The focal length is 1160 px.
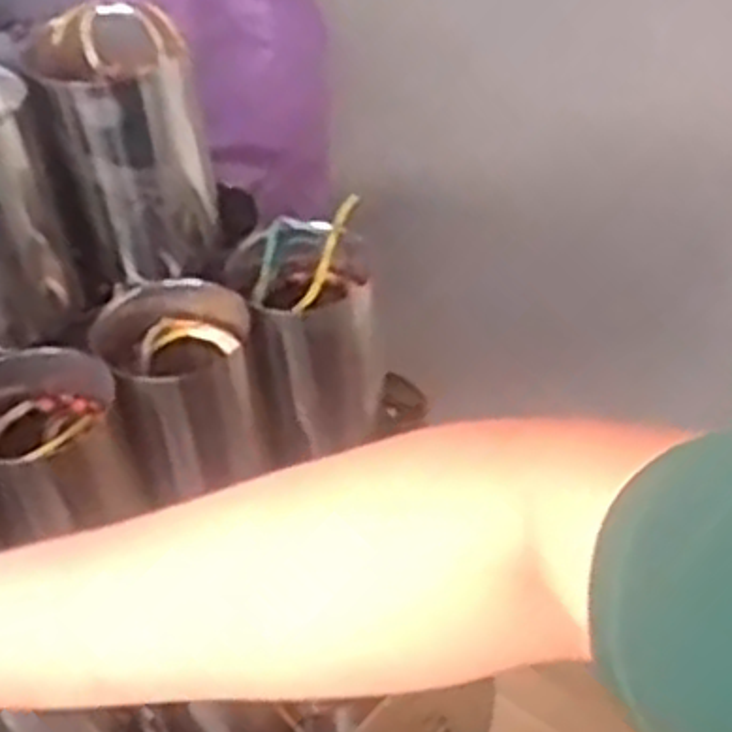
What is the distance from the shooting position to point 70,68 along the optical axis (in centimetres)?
66.8

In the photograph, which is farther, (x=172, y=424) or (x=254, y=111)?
(x=254, y=111)

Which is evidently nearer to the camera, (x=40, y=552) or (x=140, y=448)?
(x=40, y=552)

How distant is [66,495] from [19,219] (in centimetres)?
15.5

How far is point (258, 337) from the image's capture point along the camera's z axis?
71.5 cm

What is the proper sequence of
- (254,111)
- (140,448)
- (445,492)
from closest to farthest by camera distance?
1. (445,492)
2. (140,448)
3. (254,111)

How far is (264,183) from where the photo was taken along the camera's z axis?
4.018 feet

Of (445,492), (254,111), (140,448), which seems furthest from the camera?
(254,111)

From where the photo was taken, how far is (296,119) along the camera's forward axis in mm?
1224

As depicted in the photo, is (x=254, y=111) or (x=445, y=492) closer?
(x=445, y=492)

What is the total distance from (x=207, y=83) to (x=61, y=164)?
51.2 centimetres

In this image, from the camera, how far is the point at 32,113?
25.76 inches

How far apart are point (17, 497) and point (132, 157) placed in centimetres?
20.5

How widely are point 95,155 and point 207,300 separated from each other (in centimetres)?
10.6

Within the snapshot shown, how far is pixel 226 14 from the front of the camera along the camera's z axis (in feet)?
3.755

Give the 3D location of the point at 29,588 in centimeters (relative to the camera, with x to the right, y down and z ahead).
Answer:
(-12.9, 8.6, 44.8)

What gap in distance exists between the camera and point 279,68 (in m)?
1.182

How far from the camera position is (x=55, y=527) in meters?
0.667

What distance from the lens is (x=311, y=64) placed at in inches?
47.96

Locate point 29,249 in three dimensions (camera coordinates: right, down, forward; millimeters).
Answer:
(-188, -63, 681)

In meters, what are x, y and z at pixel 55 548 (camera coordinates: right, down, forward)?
(-0.120, 0.072, 0.454)

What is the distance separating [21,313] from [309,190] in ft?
1.981

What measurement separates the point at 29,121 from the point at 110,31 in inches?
3.70
